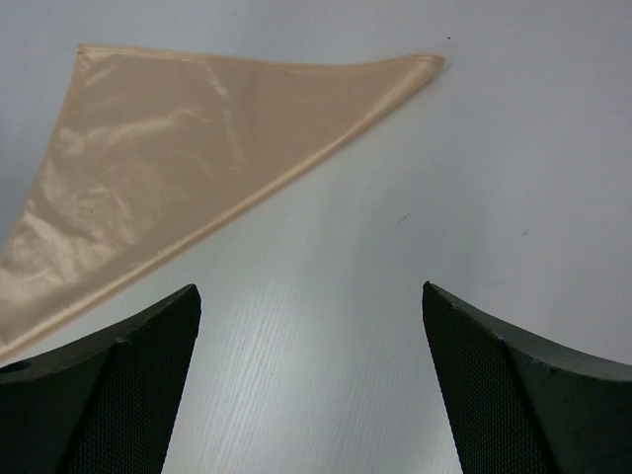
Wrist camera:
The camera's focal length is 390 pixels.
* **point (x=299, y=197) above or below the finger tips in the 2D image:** above
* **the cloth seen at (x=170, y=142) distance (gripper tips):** 38 centimeters
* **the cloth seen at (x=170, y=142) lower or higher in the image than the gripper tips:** higher
